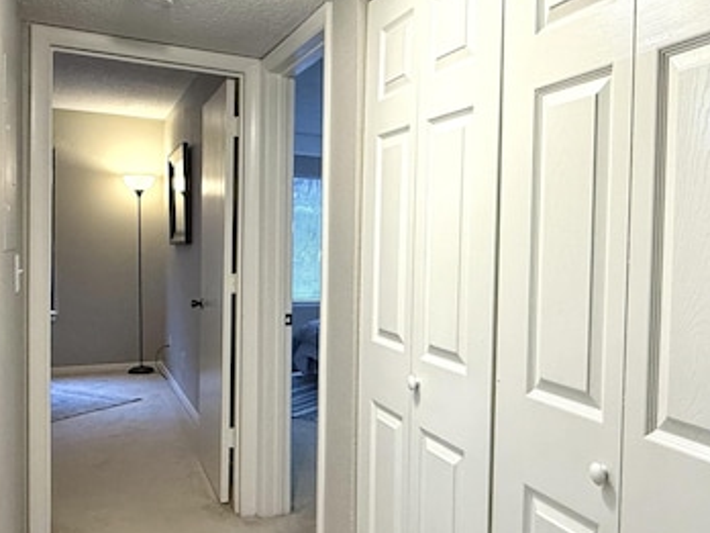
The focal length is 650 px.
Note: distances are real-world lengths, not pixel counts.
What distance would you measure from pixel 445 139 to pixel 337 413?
1.07 meters

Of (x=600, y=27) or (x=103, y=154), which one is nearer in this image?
(x=600, y=27)

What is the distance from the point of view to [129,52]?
2.90 m

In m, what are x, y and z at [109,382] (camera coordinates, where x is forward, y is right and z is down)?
(5.78, -1.98, 0.96)

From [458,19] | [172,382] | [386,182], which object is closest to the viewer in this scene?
[458,19]

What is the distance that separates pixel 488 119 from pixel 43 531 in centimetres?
251

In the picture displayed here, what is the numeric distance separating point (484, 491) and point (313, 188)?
5622 millimetres

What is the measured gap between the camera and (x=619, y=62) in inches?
41.0

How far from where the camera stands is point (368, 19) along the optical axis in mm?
2020

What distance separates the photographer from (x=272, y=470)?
3.13 meters

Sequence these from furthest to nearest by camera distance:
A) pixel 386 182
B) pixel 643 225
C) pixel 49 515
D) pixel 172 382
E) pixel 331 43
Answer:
pixel 172 382 → pixel 49 515 → pixel 331 43 → pixel 386 182 → pixel 643 225

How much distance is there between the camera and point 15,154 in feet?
8.21

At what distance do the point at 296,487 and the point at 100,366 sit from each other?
3.28 meters

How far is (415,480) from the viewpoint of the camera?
173 centimetres

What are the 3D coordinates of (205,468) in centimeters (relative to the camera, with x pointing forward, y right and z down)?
(364, -77, 107)

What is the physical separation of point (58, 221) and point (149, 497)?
3413 mm

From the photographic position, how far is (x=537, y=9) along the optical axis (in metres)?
1.25

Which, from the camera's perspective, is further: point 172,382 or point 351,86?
point 172,382

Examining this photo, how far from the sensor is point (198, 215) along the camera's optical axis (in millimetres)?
4242

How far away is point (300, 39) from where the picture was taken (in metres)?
2.55

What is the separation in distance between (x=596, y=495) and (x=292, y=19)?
2041 mm

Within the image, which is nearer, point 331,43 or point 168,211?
point 331,43

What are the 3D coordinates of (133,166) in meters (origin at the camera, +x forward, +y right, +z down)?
(6.12, -1.90, -0.88)
